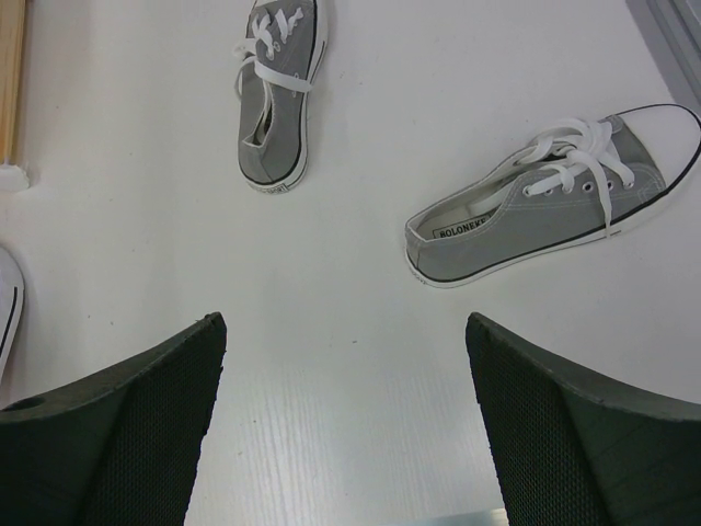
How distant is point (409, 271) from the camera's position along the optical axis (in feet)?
1.230

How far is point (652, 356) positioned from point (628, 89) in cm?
24.0

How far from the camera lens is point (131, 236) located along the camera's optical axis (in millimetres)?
440

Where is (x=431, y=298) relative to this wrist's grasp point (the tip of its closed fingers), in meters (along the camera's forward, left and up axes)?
(0.216, -0.073, -0.008)

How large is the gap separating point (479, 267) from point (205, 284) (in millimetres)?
251

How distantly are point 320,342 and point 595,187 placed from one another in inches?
9.80

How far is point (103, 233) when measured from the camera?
447mm

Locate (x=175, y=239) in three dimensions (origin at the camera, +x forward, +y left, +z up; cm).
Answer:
(42.8, 17.3, 2.5)

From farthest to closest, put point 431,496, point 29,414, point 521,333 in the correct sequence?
point 521,333 > point 431,496 > point 29,414

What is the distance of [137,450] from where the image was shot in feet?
0.288

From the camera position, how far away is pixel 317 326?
1.235ft

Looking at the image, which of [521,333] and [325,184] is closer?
[521,333]

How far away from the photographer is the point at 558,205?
31.5cm

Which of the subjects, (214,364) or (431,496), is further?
(431,496)

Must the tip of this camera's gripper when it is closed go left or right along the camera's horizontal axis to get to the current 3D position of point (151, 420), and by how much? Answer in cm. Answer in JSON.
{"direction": "left", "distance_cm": 4.2}

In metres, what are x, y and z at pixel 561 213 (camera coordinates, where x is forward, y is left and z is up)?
(0.318, -0.160, 0.038)

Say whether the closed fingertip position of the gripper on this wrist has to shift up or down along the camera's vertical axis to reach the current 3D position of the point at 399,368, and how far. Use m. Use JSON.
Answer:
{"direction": "down", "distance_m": 0.066}

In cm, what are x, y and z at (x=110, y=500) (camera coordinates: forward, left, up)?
(7.8, 4.4, -4.4)

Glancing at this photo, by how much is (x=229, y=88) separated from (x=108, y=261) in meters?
0.226

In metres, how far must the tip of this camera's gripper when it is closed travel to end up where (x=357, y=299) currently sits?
0.228

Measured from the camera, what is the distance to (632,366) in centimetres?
32.3

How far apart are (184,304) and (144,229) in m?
0.097

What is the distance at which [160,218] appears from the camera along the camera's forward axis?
439 mm

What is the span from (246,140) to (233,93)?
131 mm

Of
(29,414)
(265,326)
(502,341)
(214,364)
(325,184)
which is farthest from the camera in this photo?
(325,184)

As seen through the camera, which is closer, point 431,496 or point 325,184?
point 431,496

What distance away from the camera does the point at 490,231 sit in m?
0.315
